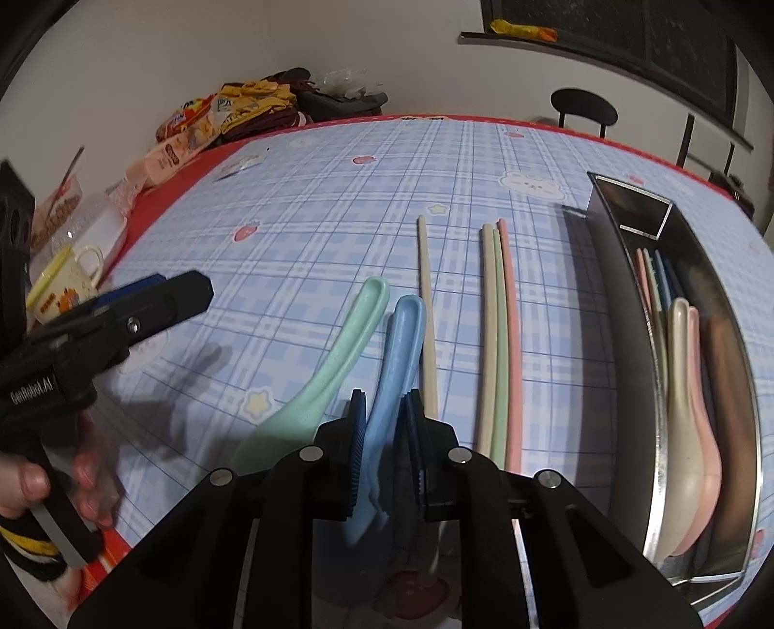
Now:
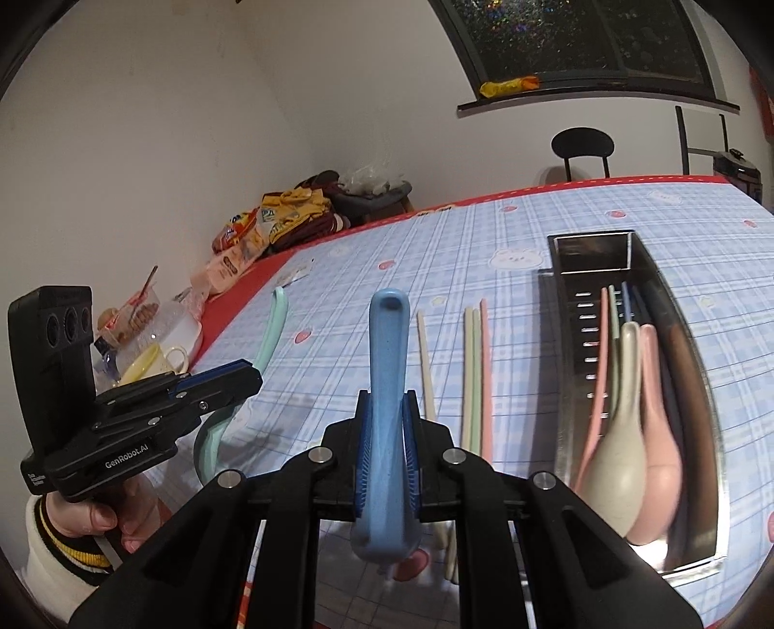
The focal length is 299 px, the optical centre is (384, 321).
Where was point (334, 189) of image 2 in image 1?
[303, 86]
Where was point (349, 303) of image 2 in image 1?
[312, 196]
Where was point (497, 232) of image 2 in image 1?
[504, 153]
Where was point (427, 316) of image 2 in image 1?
[426, 224]
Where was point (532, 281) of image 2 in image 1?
[556, 215]
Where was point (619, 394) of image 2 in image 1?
[671, 377]
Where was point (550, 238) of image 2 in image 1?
[591, 176]
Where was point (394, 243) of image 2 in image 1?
[372, 140]
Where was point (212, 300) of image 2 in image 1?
[146, 194]
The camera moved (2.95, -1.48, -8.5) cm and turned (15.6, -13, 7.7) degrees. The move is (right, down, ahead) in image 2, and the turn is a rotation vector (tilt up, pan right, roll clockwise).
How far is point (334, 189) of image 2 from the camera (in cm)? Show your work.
Same point in image 1: (303, 86)
Lens distortion: too large to triangulate
Depth ≈ 105.5 cm
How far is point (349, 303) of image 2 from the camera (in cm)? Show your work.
Same point in image 1: (312, 196)
Lens distortion: too large to triangulate
Depth ≈ 38.8 cm
